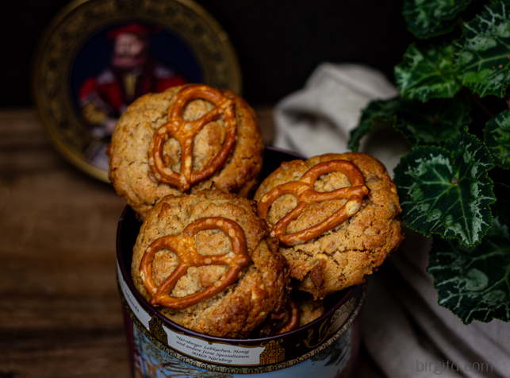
(1) What depth does the camera see pixel (425,137) at in centimeters? Roughly is fine. Just the number.
Solution: 40
(2) depth of the green leaf at (415,119) relative to the metal tin at (226,353), how much more
(Unit: centimeters) Roughly is fine. Just the number.
Solution: 11
(3) Ranking the golden brown cookie at (211,264) and pixel (503,47) by distance from the camera, which comes out farther?
Solution: pixel (503,47)
(4) Which has more distance from the camera: the salted pretzel at (316,196) or pixel (479,111)?
Solution: pixel (479,111)
(5) What distance separates the green leaf at (415,119) from the golden brown cookie at (211,264) in centimeters? Roughly is fine. Just the number.
Solution: 16
(6) What's the straight distance from the salted pretzel at (316,196) over to the metal tin at (226,353) in centimeters? Roughly is fine. Just the number.
Solution: 8
(7) What's the distance between pixel (479,111) and pixel (503,47) in centimeters? Roughly is fine. Just the number.
Solution: 6
(8) How far from the camera would you say pixel (136,72) is in centimeters? Roughly is fine. Just the number.
Solution: 54
